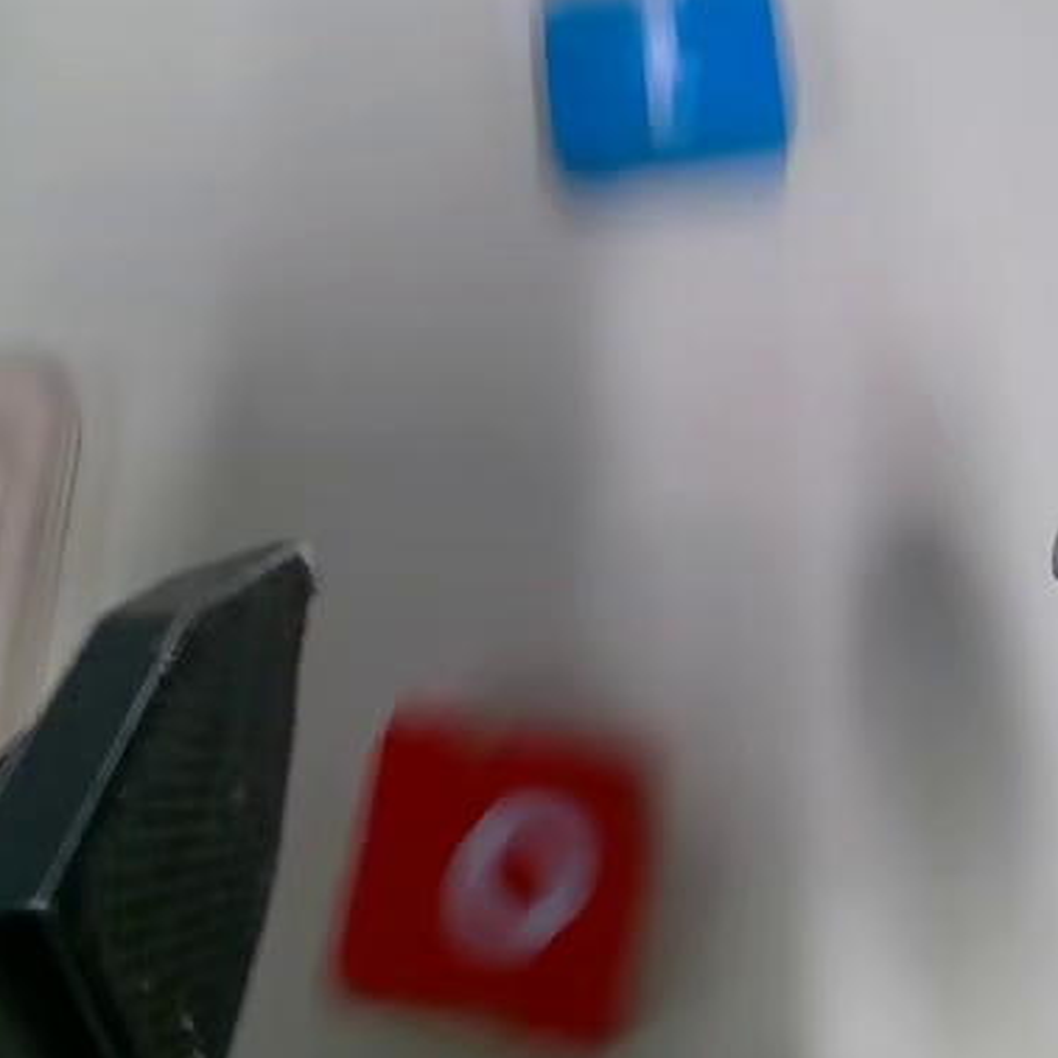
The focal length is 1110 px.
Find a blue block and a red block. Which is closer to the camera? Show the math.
Blue block: pixel (664, 40), depth ≈ 14.5 cm
Red block: pixel (508, 835), depth ≈ 11.8 cm
Depths: 11.8 < 14.5
Answer: red block
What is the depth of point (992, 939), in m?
0.112
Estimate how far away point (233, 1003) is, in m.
0.075
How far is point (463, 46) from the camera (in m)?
0.157
